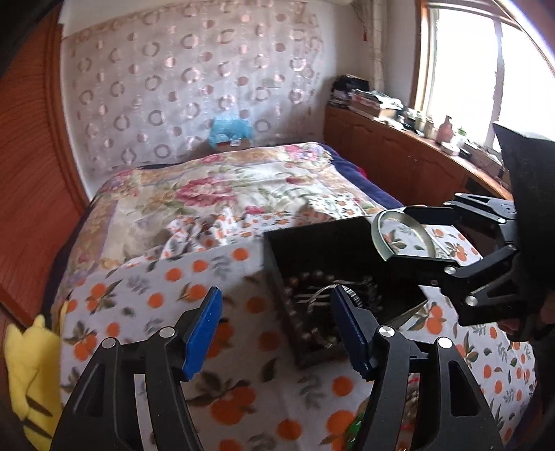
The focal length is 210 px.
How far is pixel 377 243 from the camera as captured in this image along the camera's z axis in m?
0.153

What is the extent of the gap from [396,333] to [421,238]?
0.147 metres

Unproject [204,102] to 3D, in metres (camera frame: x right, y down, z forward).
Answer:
(-0.620, -1.130, 1.479)

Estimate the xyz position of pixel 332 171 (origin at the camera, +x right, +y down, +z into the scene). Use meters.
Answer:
(0.304, -0.352, 1.108)

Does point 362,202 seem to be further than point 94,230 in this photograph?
Yes

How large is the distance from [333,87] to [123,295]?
7.530 feet

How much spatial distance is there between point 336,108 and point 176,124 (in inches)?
57.93

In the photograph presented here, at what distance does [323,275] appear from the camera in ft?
0.737

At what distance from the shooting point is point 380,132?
4.485 feet

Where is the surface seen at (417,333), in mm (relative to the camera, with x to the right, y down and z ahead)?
(157, 110, 184)

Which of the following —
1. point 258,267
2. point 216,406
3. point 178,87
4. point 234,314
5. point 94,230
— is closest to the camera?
point 216,406

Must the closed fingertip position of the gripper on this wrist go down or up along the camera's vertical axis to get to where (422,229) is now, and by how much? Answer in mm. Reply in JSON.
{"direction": "up", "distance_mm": 41}

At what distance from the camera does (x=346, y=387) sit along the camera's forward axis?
0.150 meters

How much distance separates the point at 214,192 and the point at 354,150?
4.534 feet

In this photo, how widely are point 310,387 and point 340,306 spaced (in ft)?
0.361

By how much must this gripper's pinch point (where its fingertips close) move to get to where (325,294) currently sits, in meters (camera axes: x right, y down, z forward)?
(0.045, 0.019, 0.061)

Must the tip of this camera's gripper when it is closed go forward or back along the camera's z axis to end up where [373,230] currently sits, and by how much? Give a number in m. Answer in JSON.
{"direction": "forward", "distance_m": 0.030}

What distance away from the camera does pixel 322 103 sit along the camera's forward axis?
181.1cm

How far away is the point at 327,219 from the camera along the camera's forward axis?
62.9 cm

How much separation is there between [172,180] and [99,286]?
0.922 m

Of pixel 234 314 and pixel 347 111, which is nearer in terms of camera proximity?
pixel 234 314

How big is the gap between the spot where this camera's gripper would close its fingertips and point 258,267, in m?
0.122

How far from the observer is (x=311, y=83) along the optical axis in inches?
63.85

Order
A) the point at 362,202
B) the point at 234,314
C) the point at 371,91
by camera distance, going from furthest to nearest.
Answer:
the point at 371,91, the point at 362,202, the point at 234,314

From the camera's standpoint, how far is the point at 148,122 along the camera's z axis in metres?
1.362

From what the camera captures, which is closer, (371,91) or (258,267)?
(258,267)

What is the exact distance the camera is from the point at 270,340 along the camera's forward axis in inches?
7.33
